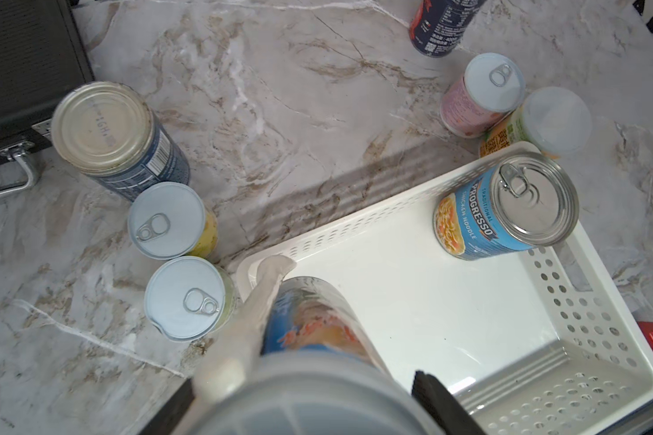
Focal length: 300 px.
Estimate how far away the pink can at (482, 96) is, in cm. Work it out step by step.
Physical size ≈ 6.7 cm
Endpoints: (459, 79), (505, 114)
Size in pixels = √((505 − 459)² + (114 − 79)²) = 58 px
Distance = focal length × physical size ÷ size in pixels = 300 × 6.7 ÷ 58 = 34.7 cm
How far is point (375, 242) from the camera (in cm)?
36.8
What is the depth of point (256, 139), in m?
0.387
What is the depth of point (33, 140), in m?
0.338
